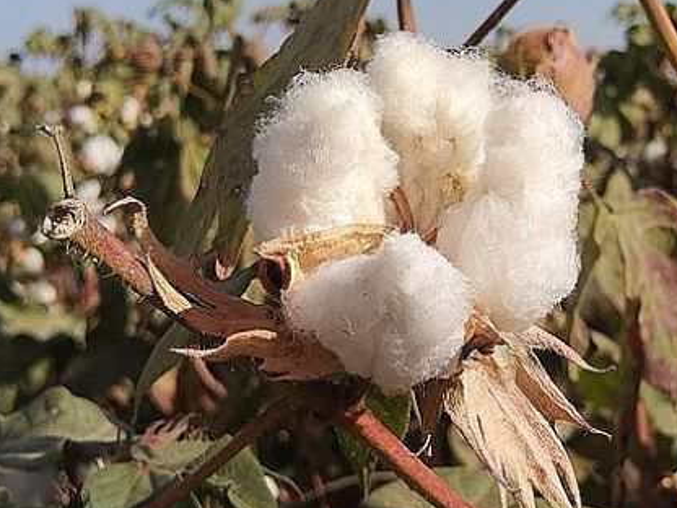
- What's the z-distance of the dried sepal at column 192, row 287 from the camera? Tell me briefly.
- Roughly 48.7 cm from the viewpoint.
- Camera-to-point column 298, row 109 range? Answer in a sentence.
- It's roughly 51.4 cm from the lens.
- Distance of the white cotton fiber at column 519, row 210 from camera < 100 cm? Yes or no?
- yes
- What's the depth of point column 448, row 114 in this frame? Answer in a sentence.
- Its depth is about 51.3 cm.
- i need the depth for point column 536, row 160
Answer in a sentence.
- The depth is 50.5 cm.
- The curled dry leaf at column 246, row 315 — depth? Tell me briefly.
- Roughly 48.6 cm.
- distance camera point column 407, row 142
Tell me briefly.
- 51.6 cm from the camera.
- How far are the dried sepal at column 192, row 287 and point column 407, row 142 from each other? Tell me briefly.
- Somewhere around 6.3 cm.
